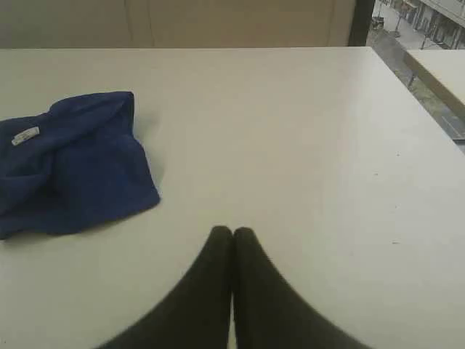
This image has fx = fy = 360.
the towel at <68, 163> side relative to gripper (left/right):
left
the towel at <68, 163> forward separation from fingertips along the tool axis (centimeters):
23.1
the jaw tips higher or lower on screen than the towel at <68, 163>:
lower
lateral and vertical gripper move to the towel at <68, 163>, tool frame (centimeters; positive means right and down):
[-15.8, 5.7]
